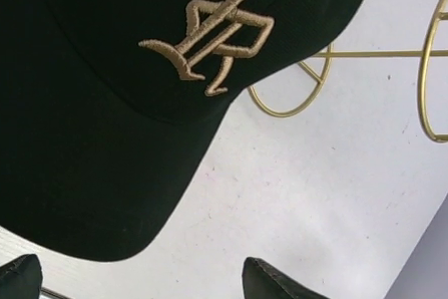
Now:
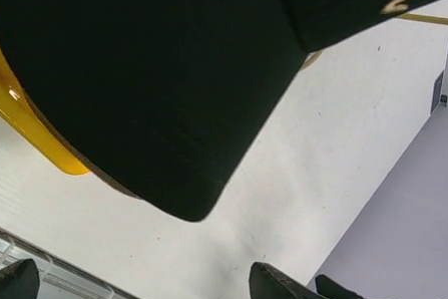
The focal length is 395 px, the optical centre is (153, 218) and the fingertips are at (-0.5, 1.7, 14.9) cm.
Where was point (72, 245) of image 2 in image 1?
[93, 292]
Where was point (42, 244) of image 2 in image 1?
[66, 292]
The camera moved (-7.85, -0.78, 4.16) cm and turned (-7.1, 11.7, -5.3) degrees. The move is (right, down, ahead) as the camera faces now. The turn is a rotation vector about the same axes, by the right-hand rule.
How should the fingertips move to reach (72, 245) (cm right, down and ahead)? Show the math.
Same point in image 1: (93, 292)
Lens distortion: small
Corrected for the turn = (93, 292) rotated by (7.1, -11.7, 5.3) degrees = (3, 235)
Shift in x = 3 − 72 = -69 px
Pixels from centre = 3 − 153 = -150 px
Depth = (focal length × move right − pixels from centre × move ahead) / shift = (395 × (-7.85) − (-150) × 4.16) / (-69) = (-3100.75 − (-624)) / (-69) = -2476.75 / (-69) = 35.9 cm
Right of the camera = (x − centre x) × depth / focal length = (72 − 153) × 35.9 / 395 = -7.4 cm
Down from the camera = (y − centre y) × depth / focal length = (245 − 218) × 35.9 / 395 = 2.5 cm
From the fingertips = (right, down, depth) − fingertips = (-7.4, 2.5, 35.9) − (-0.5, 1.7, 14.9) = (-6.9, 0.8, 21.0) cm
If I closed now, would that point be between the fingertips? no
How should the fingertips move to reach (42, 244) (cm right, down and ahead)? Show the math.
Same point in image 1: (66, 292)
Lens distortion: small
Corrected for the turn = (66, 292) rotated by (7.1, -11.7, 5.3) degrees = (-27, 233)
Shift in x = -27 − 42 = -69 px
Pixels from centre = -27 − 153 = -180 px
Depth = (focal length × move right − pixels from centre × move ahead) / shift = (395 × (-7.85) − (-180) × 4.16) / (-69) = (-3100.75 − (-748.8)) / (-69) = -2351.95 / (-69) = 34.1 cm
Right of the camera = (x − centre x) × depth / focal length = (42 − 153) × 34.1 / 395 = -9.6 cm
Down from the camera = (y − centre y) × depth / focal length = (244 − 218) × 34.1 / 395 = 2.2 cm
From the fingertips = (right, down, depth) − fingertips = (-9.6, 2.2, 34.1) − (-0.5, 1.7, 14.9) = (-9.1, 0.5, 19.2) cm
If I closed now, would that point be between the fingertips? no
